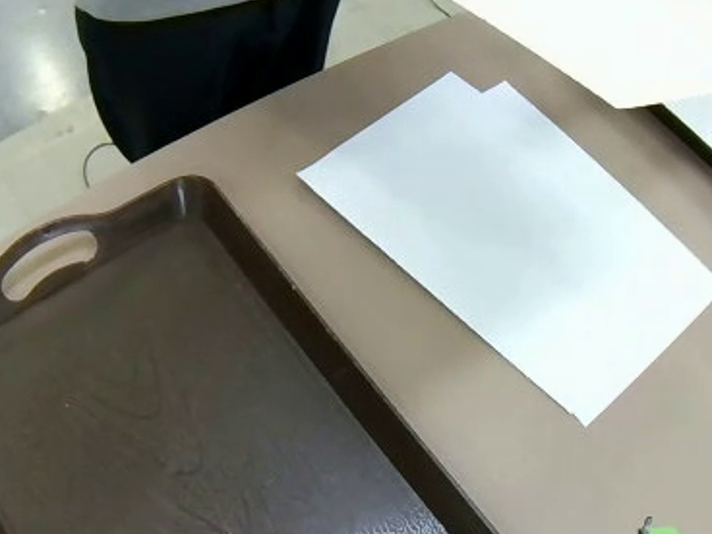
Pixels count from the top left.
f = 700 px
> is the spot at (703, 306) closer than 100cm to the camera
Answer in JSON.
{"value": true}
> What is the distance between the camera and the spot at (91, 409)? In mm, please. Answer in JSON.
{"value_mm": 465}
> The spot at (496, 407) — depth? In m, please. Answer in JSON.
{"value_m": 0.500}
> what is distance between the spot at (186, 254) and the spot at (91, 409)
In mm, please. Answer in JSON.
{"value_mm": 141}
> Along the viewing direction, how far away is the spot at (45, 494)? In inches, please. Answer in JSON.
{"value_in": 16.9}
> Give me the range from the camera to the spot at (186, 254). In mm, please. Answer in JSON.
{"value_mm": 537}
